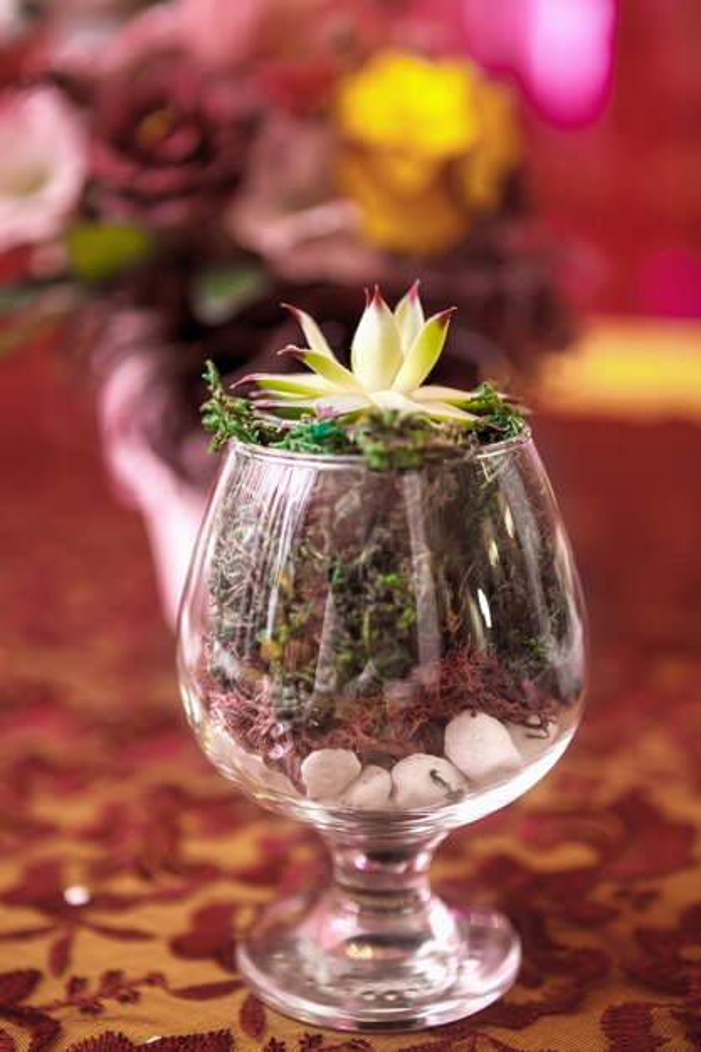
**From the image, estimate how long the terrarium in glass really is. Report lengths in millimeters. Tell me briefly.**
149 millimetres, roughly.

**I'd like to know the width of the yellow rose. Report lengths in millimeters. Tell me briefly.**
64 millimetres, roughly.

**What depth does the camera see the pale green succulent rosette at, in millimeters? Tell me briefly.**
Around 427 millimetres.

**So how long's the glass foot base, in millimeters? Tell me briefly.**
Roughly 63 millimetres at its longest.

